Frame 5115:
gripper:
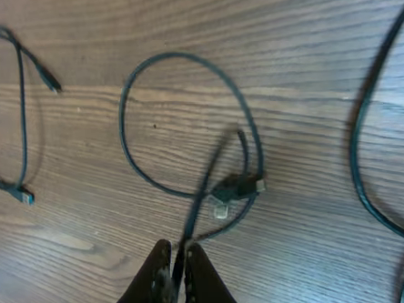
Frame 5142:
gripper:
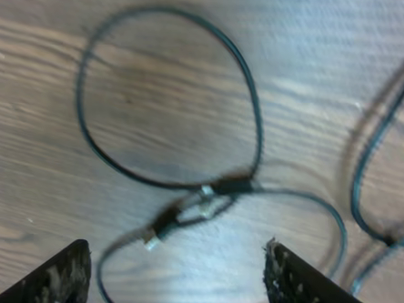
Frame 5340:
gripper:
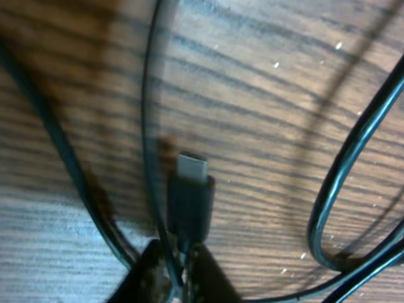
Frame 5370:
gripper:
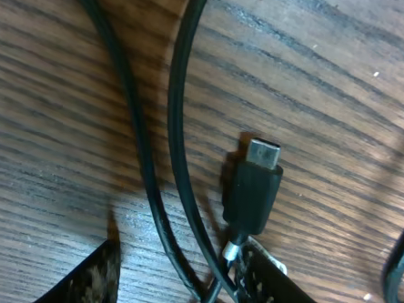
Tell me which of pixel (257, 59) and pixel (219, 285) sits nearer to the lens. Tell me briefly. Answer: Pixel (257, 59).
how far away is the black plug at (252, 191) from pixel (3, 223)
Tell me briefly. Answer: Estimated: 0.074 m.
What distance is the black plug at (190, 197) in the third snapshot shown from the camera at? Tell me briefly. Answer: I'd say 0.092 m.
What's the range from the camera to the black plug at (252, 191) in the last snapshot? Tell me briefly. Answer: Estimated at 0.084 m.
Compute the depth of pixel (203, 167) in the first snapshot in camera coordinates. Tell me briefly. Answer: That's 0.240 m.
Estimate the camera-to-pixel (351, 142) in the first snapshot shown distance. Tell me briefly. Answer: The depth is 0.197 m.
